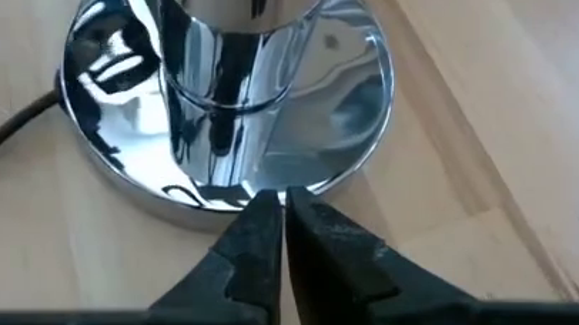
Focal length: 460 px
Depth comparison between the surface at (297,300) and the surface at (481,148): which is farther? surface at (481,148)
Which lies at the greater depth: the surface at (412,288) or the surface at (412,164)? surface at (412,164)
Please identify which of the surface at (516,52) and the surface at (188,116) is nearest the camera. surface at (188,116)
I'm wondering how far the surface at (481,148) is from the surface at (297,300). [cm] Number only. 9.9
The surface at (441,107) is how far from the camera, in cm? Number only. 17.4
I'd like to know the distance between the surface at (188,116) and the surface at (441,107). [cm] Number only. 9.6
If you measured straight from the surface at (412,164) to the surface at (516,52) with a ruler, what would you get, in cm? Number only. 7.5
